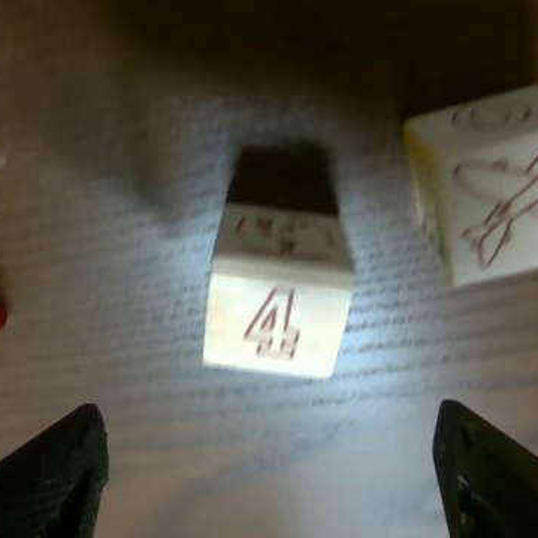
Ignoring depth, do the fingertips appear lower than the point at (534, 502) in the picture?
no
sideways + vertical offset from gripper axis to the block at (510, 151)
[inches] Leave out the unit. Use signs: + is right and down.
[2, -2]
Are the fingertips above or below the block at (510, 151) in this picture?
below
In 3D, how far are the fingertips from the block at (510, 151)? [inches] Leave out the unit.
3
